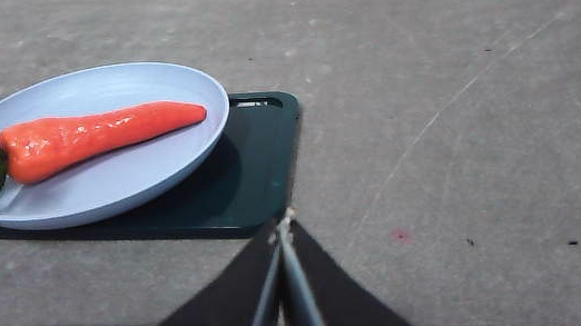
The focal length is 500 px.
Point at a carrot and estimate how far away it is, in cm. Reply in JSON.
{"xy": [41, 147], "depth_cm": 32.0}
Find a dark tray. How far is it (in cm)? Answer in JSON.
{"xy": [239, 187], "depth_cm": 32.5}
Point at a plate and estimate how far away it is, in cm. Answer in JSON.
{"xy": [115, 181], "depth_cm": 33.7}
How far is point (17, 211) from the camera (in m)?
0.320
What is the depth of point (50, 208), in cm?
32.1
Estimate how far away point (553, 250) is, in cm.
26.4
